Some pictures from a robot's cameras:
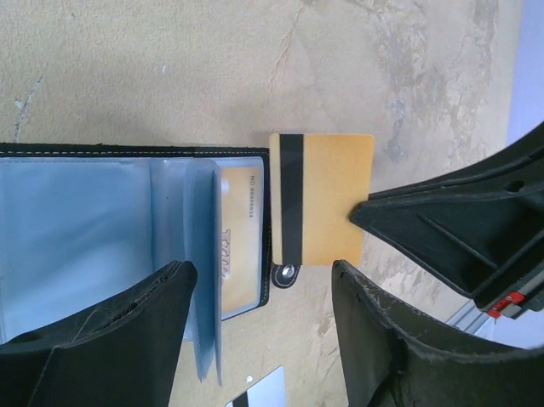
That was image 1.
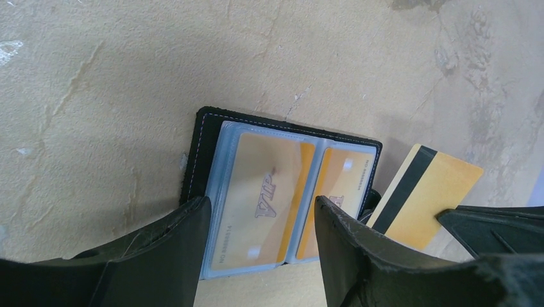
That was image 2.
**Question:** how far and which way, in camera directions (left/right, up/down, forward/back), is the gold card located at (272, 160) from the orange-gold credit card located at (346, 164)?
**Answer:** 54 mm left, then 4 mm up, then 35 mm back

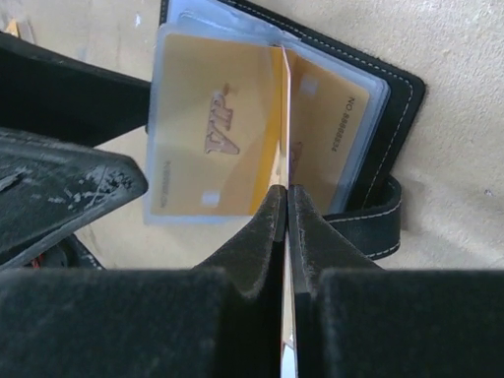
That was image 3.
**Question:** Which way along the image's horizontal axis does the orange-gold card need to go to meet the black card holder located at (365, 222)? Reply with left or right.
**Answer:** Right

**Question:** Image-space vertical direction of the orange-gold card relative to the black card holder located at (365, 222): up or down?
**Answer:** Up

